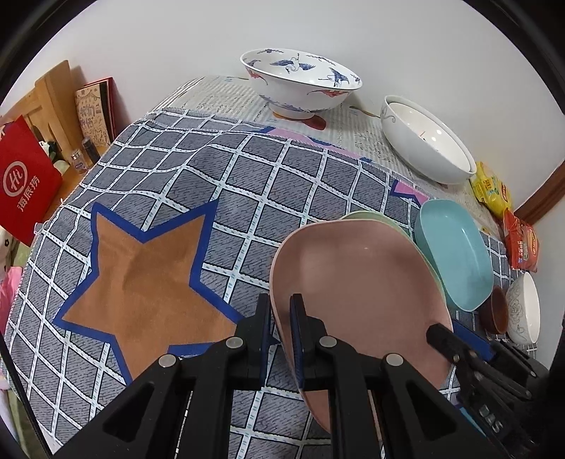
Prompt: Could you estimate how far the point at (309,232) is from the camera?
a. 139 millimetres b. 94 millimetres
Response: a

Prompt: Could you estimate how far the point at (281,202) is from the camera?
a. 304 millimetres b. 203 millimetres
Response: b

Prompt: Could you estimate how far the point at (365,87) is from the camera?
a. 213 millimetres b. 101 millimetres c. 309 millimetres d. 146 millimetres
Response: c

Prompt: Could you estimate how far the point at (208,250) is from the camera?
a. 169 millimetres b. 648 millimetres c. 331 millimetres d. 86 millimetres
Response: a

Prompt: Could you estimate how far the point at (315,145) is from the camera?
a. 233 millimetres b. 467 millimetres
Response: a

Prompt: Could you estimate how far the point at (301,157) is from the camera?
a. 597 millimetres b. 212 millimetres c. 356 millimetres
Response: b

